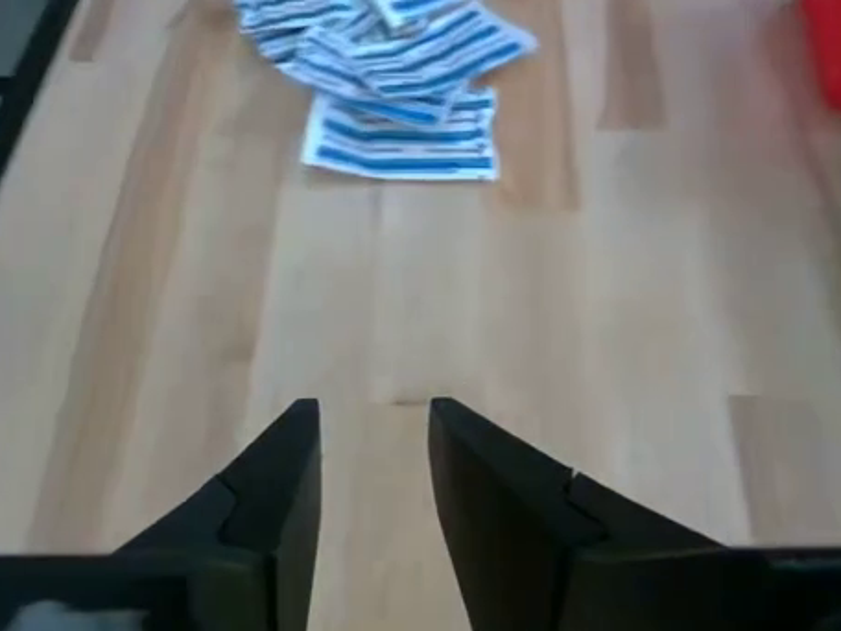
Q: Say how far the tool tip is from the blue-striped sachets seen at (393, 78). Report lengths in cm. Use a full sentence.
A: The Euclidean distance from the gripper fingertips to the blue-striped sachets seen at (393, 78) is 23.2 cm.
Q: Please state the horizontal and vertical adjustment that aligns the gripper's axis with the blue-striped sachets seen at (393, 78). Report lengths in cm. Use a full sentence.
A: To line the gripper up with the blue-striped sachets seen at (393, 78) in its own frame, it should move 1.9 cm right and 6.7 cm up.
